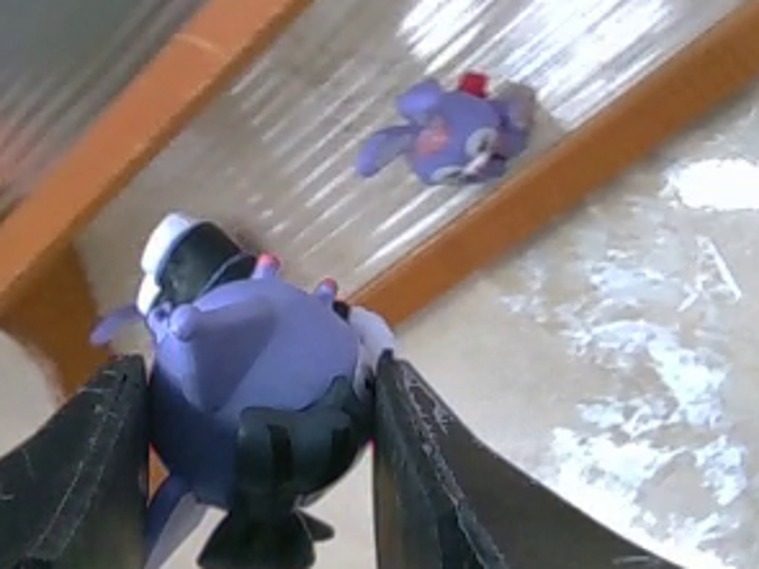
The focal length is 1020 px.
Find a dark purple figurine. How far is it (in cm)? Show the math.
Pixel: (261, 374)
Endpoints: (159, 557), (279, 272)
Size in the image = √((279 - 159)² + (557 - 272)²) = 309 px
Physical size ≈ 4.2 cm
Depth = focal length · physical size / size in the image = 1020 · 4.2 / 309 = 13.9 cm
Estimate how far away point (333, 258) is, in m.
0.450
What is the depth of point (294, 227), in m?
0.465
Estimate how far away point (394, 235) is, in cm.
42.9
